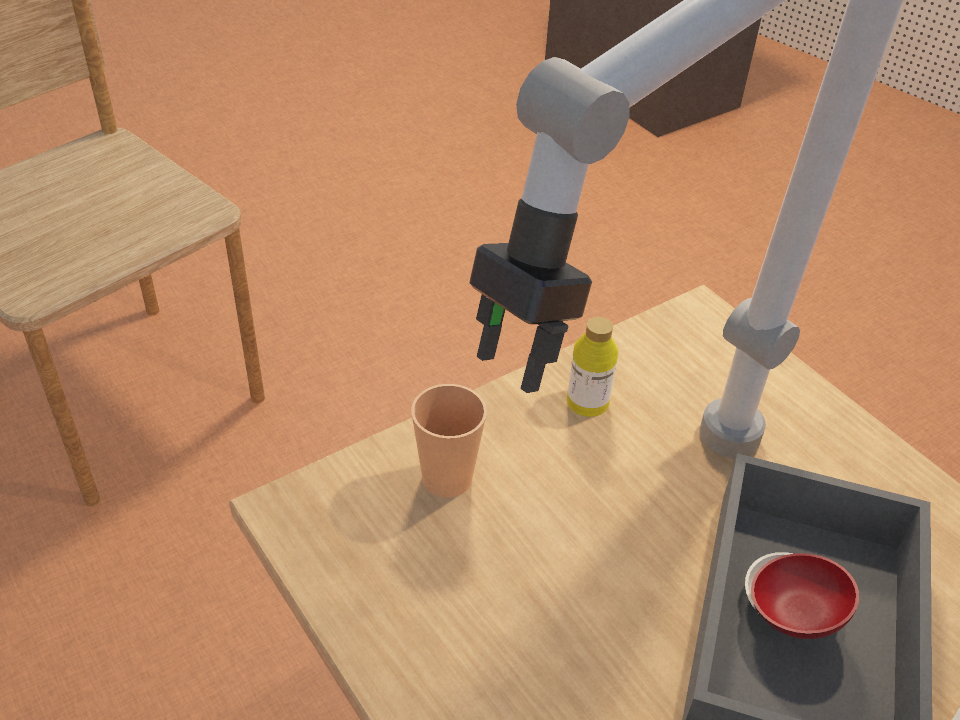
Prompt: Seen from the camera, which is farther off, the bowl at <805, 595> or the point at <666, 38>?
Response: bowl at <805, 595>

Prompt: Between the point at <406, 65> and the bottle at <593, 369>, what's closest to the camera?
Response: bottle at <593, 369>

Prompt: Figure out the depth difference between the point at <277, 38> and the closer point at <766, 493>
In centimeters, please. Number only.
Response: 215.2

